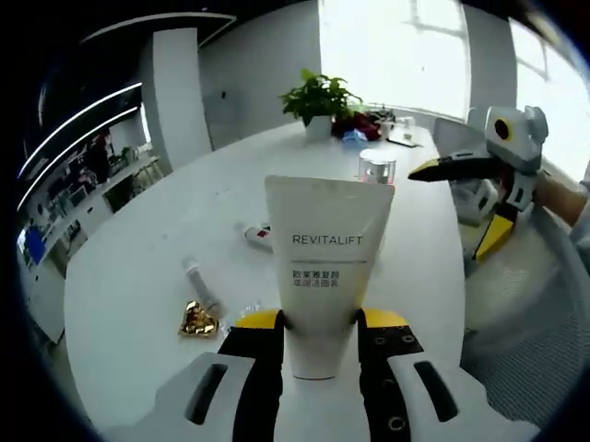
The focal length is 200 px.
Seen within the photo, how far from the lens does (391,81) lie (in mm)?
1568

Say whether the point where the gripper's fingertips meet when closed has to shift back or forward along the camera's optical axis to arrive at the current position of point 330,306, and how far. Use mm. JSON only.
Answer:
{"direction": "back", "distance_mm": 20}

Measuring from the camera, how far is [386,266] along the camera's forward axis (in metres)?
0.278

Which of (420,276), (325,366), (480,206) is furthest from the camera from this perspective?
(480,206)

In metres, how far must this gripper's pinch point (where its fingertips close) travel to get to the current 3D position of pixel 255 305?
0.149

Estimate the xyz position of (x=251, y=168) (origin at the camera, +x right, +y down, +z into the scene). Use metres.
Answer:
(-0.227, -0.212, 0.651)

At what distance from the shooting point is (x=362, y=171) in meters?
0.194

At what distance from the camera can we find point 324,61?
5.433 ft

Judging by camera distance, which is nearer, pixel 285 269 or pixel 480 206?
pixel 285 269

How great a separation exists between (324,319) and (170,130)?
2.765m

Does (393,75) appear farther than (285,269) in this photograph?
Yes

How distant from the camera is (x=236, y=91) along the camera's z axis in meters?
2.221

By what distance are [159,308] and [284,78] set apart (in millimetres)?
2664

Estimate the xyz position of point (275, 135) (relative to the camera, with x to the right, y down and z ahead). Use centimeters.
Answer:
(-24.9, -57.4, 111.4)

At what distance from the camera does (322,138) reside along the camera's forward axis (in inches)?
35.59

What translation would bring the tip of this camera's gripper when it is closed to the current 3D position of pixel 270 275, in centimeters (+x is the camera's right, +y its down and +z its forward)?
(-6.3, 2.2, 15.6)

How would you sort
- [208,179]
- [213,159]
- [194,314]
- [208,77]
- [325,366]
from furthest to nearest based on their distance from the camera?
1. [208,77]
2. [213,159]
3. [208,179]
4. [194,314]
5. [325,366]

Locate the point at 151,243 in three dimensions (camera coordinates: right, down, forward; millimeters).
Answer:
(-398, 39, 352)

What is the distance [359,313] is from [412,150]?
86.2cm

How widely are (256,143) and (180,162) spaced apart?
1.862 m

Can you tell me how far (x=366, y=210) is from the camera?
0.088m

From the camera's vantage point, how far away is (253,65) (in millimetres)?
1905

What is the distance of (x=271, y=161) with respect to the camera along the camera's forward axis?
0.684 meters

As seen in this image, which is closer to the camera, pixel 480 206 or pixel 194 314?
pixel 194 314

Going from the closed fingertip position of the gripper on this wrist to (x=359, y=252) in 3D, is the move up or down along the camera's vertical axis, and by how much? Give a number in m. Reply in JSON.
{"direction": "up", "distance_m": 0.038}

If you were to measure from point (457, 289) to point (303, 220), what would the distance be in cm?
27.5

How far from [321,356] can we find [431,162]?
0.253 metres
